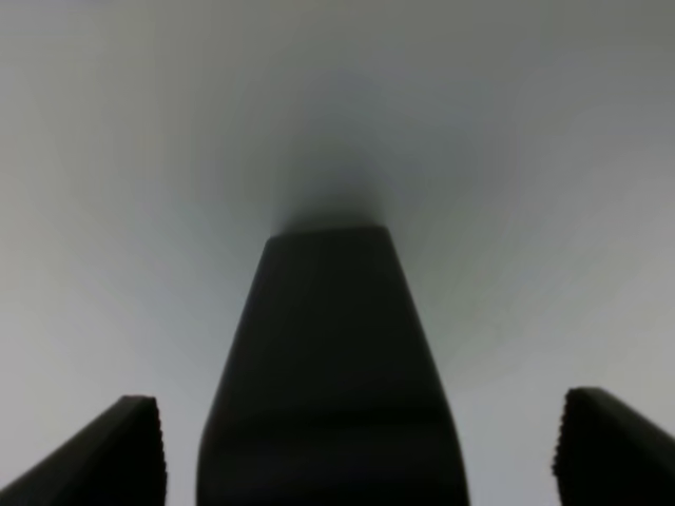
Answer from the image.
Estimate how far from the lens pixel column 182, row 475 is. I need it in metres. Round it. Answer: 0.21 metres.
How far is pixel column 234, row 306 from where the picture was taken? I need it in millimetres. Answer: 193 millimetres.
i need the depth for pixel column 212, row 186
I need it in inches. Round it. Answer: 7 inches.
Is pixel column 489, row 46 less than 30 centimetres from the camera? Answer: Yes.
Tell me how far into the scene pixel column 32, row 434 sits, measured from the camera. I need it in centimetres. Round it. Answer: 20 centimetres.
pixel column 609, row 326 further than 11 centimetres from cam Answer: Yes.
